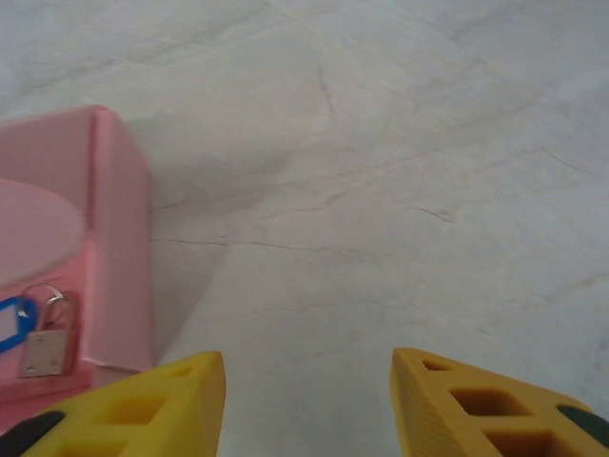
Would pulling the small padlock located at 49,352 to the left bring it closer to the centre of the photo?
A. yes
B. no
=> B. no
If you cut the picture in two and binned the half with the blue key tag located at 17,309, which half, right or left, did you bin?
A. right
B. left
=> B. left
